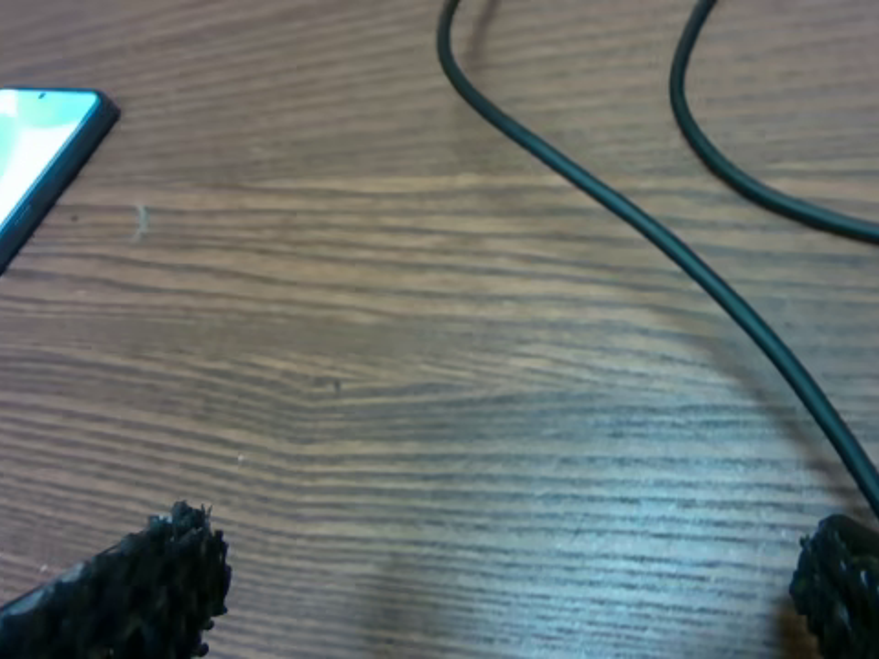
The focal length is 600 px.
Please give the horizontal and the vertical move that line up the jaws with the phone located at (21, 147).
Left 20.8 cm, up 3.8 cm
In the direction the fingers point, how far is the phone located at (21, 147) ahead of the jaws?
17.7 cm
